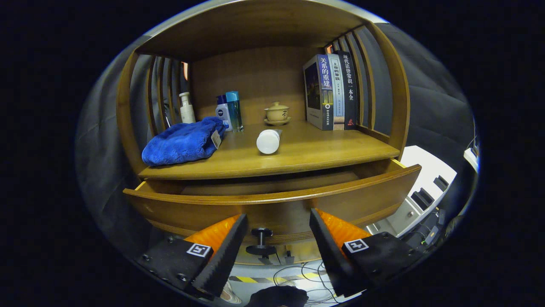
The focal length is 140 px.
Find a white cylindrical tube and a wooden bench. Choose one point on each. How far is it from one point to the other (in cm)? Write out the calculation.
White cylindrical tube: at (269, 141), depth: about 22.8 cm
Wooden bench: at (323, 149), depth: about 24.2 cm
Difference across the image: about 9.8 cm
Depth difference = 24.2 - 22.8 = 1.4 cm
Distance = sqrt(difference across the image^2 + depth difference^2) = sqrt(9.8^2 + 1.4^2) = 9.9 cm
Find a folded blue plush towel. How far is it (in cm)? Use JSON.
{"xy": [183, 143], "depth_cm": 22.1}
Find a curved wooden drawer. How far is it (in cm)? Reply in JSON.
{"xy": [272, 204], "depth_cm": 13.3}
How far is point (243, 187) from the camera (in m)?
0.342
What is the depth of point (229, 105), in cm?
39.1
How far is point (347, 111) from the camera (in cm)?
32.7
